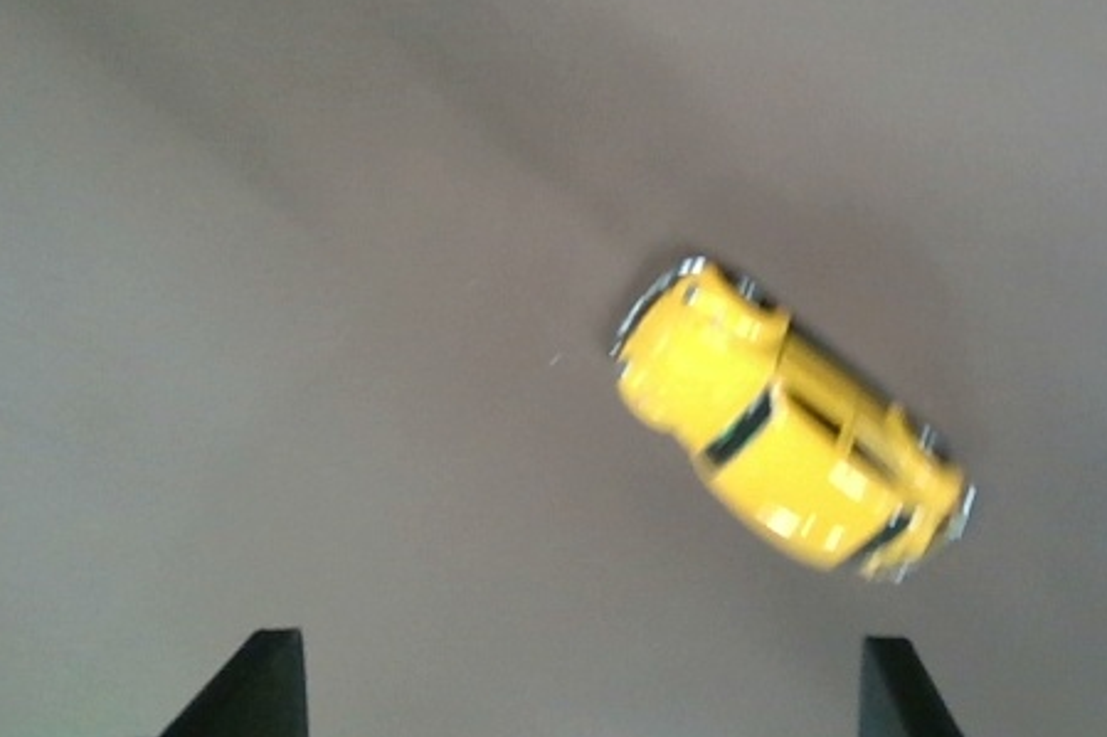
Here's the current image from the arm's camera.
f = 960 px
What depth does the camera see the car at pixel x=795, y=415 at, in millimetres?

251 millimetres.

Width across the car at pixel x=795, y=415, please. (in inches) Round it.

2 inches.

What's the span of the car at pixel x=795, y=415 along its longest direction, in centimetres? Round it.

11 centimetres.

